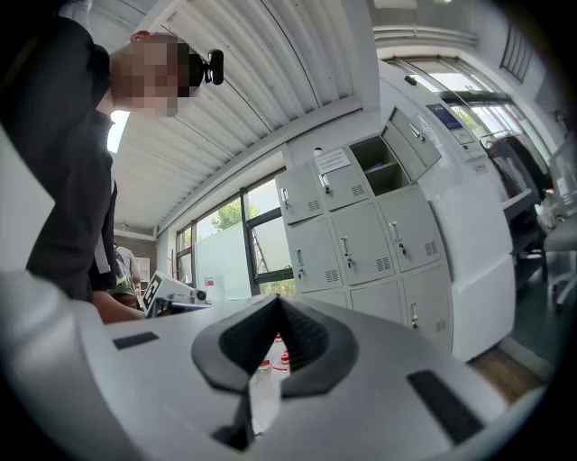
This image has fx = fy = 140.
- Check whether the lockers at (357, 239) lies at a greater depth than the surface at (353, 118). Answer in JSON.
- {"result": false}
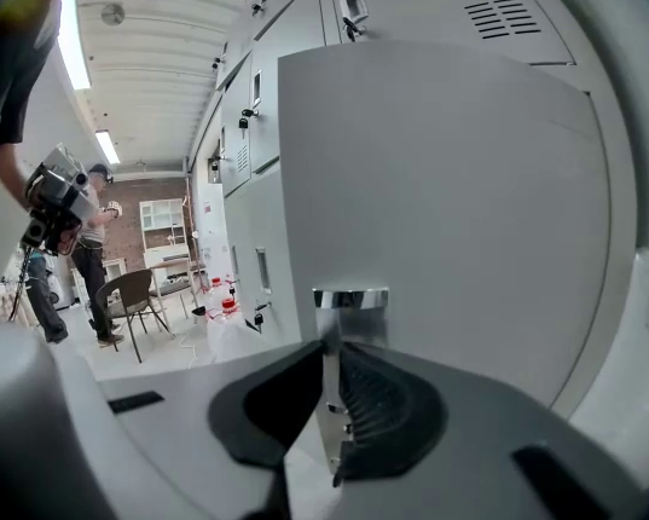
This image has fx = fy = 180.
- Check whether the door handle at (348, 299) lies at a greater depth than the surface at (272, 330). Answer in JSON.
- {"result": false}
